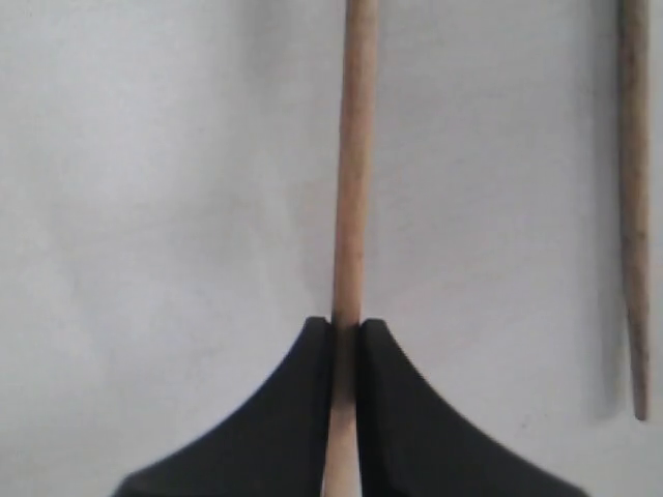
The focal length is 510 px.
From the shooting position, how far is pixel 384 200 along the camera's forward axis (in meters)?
0.14

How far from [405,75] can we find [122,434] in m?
0.13

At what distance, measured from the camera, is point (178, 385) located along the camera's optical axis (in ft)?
0.47

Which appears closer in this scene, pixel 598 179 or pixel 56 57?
pixel 56 57

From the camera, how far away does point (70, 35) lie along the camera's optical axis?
0.12 metres

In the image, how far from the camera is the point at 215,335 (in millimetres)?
141

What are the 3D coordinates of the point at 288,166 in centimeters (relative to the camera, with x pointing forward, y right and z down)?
(12.9, -1.1, -1.6)

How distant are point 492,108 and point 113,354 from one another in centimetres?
12.0

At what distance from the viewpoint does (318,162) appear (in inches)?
5.10

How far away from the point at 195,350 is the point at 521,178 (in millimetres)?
100

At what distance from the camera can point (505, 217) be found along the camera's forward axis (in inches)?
5.50

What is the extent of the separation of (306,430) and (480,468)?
2.3 centimetres

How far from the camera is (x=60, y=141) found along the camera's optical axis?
0.400 ft

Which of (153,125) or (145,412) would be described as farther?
(145,412)

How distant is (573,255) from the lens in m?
0.14

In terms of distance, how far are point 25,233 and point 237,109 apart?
61mm

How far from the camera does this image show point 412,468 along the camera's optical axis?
0.06m

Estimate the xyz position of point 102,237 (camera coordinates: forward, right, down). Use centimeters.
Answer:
(13.0, -5.8, 0.3)

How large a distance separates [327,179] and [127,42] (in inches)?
2.20

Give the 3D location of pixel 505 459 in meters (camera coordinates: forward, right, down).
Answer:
(0.064, 0.022, 0.029)

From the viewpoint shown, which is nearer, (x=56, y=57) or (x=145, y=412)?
(x=56, y=57)
